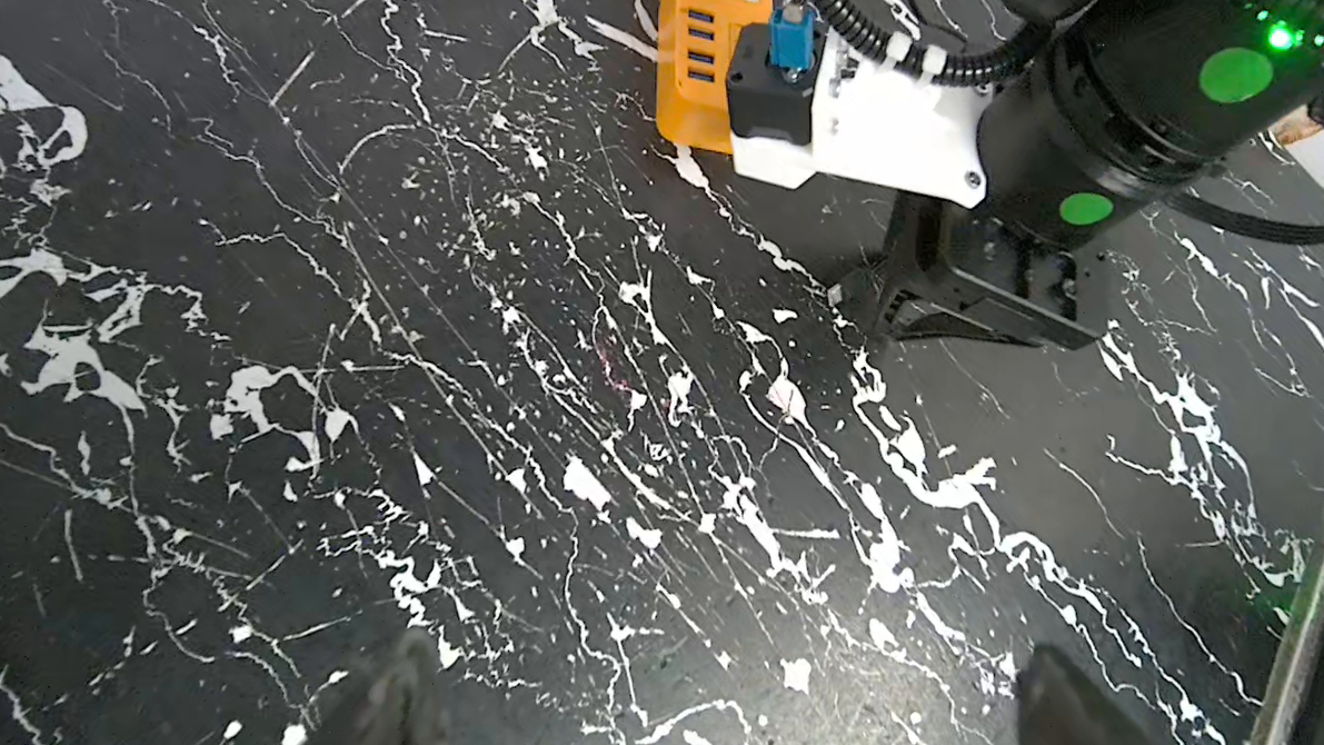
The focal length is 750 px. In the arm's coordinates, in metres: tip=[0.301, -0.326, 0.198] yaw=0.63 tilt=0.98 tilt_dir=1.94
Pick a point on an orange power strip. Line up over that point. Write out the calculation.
Orange power strip: at (685, 101)
Where the gripper would land: (530, 673)
Offset right in the picture ≈ 0.037 m
Offset up in the picture ≈ 0.207 m
Picture right, in the arm's axes = (cos(yaw), sin(yaw)) = (cos(0.63), sin(0.63)) = (0.808, 0.589)
Picture up, in the arm's axes = (-sin(yaw), cos(yaw)) = (-0.589, 0.808)
Move = offset right × picture right + offset up × picture up = 0.037 × (0.808, 0.589) + 0.207 × (-0.589, 0.808) = (-0.092, 0.189) m
New position = tip + move = (0.301, -0.326) + (-0.092, 0.189) = (0.209, -0.137) m
Distance to move = √((-0.092)² + 0.189²) = 0.210 m
Lined up to begin with (within 0.02 m)? 0.210 ≥ 0.02, so no
